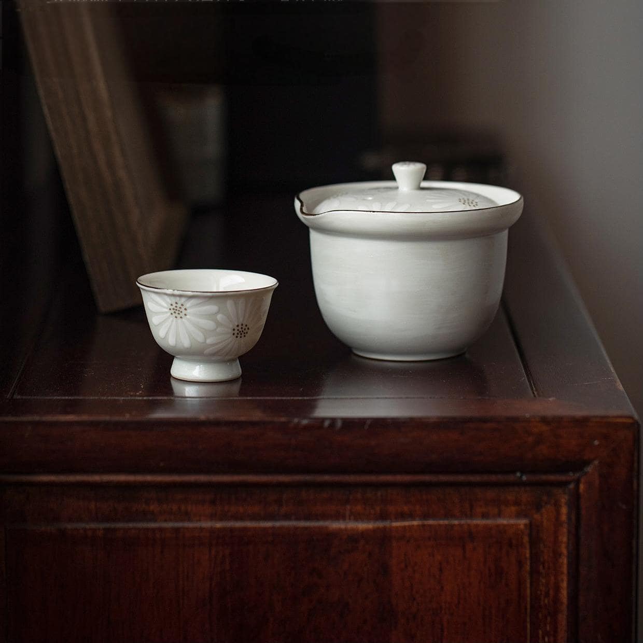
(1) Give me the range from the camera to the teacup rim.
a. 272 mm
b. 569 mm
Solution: b
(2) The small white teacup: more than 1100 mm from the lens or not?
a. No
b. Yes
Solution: a
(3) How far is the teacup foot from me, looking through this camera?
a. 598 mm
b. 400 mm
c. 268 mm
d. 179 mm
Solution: a
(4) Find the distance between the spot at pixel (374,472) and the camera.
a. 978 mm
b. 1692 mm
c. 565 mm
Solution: c
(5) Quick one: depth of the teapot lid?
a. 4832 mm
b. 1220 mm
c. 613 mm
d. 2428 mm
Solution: c
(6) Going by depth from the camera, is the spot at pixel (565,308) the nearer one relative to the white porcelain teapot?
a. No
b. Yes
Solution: a
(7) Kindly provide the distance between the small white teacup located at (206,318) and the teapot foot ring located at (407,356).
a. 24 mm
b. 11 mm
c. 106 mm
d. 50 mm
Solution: c
